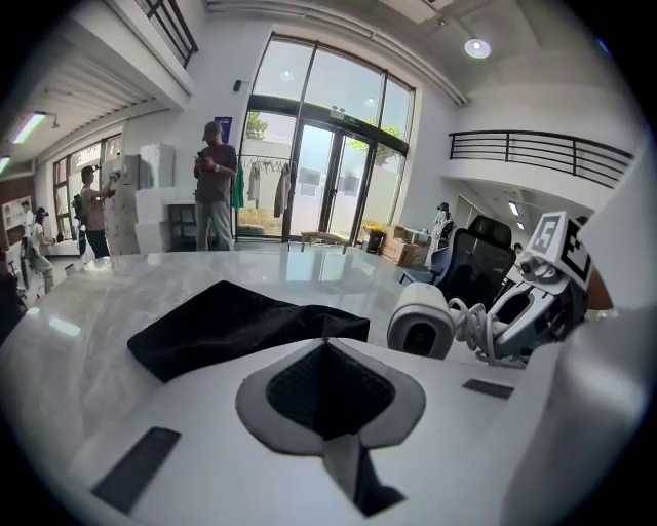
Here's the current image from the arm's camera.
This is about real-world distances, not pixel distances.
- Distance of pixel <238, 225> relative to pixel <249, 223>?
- around 22.0 centimetres
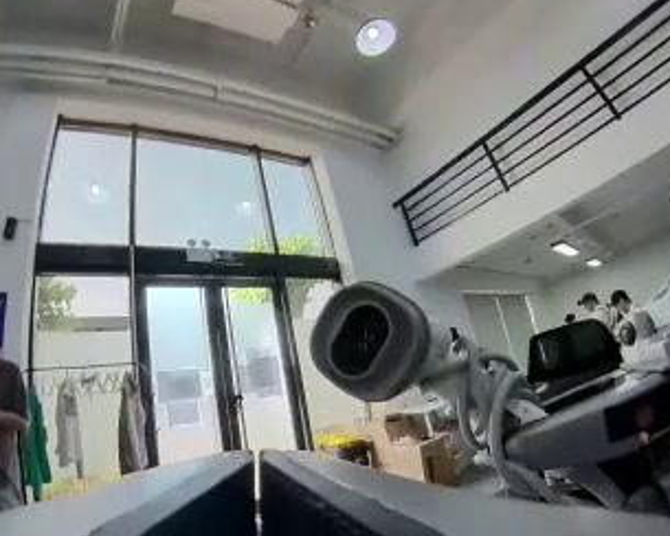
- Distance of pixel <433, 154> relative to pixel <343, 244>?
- around 202.7 centimetres
